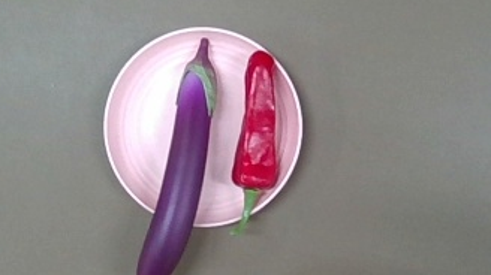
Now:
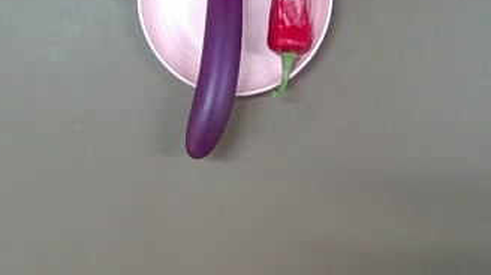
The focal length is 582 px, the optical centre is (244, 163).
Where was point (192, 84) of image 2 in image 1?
[151, 210]
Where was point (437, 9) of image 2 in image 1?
[410, 154]
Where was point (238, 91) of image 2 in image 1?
[198, 222]
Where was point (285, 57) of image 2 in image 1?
[248, 194]
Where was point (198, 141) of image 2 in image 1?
[148, 273]
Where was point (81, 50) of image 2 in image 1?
[45, 160]
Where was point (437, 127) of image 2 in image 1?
[402, 274]
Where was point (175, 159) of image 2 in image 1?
out of view
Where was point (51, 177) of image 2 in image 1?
out of view
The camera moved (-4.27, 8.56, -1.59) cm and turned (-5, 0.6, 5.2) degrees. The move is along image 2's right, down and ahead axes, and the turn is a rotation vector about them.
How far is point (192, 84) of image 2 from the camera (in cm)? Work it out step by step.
In image 1: (151, 210)
Lens distortion: small
Without the rotation = (151, 210) rotated by (5, -0.6, -5.2) degrees = (147, 168)
Parallax in y = 168 - 84 = 84 px
Pixels from centre = 168 - 163 = 5 px
Depth = (focal length * move down - pixels from centre * move ahead) / parallax = (582 * 8.56 - 5 * (-1.59)) / 84 = (4981.92 - (-7.95)) / 84 = 4989.87 / 84 = 59.4 cm
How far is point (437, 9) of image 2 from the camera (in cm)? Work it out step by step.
In image 1: (410, 154)
Lens distortion: small
Without the rotation = (410, 154) rotated by (5, -0.6, -5.2) degrees = (401, 88)
Parallax in y = 88 - 9 = 79 px
Pixels from centre = 88 - 163 = -75 px
Depth = (focal length * move down - pixels from centre * move ahead) / parallax = (582 * 8.56 - (-75) * (-1.59)) / 79 = (4981.92 - 119.25) / 79 = 4862.67 / 79 = 61.6 cm
